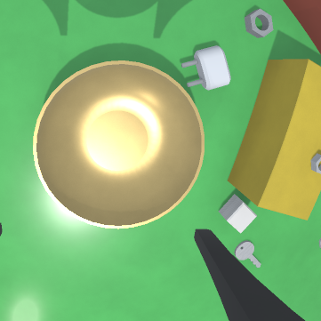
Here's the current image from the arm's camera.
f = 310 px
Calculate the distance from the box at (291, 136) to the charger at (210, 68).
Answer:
95 millimetres
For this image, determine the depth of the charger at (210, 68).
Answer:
277 millimetres
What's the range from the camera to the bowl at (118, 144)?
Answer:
296 millimetres
